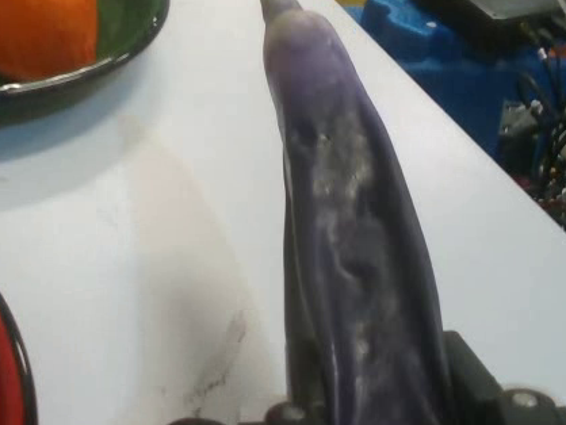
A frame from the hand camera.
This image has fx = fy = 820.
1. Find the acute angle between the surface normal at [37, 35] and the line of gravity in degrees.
Around 81 degrees
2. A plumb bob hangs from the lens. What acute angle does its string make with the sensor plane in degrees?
Around 39 degrees
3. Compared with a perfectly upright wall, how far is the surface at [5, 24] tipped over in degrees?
Around 10 degrees
